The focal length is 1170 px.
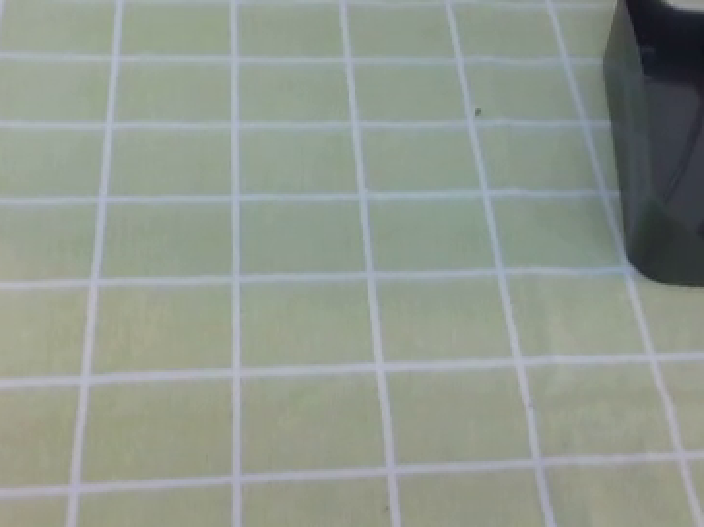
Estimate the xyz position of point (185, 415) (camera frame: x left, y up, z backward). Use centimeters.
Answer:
(5.5, -5.0, -39.3)

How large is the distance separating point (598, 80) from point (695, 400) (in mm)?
169

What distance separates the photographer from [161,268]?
1.419ft

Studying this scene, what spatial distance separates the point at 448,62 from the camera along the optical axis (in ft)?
1.688

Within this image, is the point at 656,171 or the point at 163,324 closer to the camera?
the point at 163,324

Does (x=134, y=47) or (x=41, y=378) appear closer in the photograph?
(x=41, y=378)

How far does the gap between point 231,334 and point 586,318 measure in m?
0.129

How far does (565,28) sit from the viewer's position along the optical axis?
0.535 m

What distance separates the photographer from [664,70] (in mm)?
525

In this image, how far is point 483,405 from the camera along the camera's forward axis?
0.400 m

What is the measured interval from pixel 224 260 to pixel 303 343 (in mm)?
48

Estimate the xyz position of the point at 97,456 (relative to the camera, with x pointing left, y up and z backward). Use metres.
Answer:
(0.080, -0.061, -0.383)

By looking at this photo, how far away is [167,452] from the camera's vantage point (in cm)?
38.4

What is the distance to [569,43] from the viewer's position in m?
0.528

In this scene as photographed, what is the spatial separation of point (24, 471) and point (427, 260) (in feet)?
0.522

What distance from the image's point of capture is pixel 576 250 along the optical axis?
0.447 meters

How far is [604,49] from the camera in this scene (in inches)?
20.71

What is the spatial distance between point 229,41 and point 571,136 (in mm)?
154

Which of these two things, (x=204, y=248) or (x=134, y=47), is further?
(x=134, y=47)

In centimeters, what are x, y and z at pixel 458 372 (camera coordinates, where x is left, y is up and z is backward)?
(-3.7, -3.9, -40.9)

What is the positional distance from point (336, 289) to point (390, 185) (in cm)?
5.8
